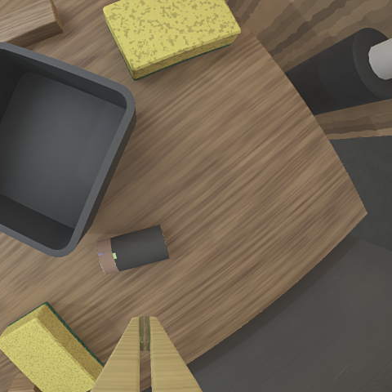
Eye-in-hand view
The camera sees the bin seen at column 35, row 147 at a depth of 260 millimetres.
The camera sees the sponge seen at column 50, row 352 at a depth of 249 millimetres.
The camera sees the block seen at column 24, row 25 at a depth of 219 millimetres.
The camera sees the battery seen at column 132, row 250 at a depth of 259 millimetres.
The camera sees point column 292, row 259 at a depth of 325 millimetres.
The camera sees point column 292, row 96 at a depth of 304 millimetres.
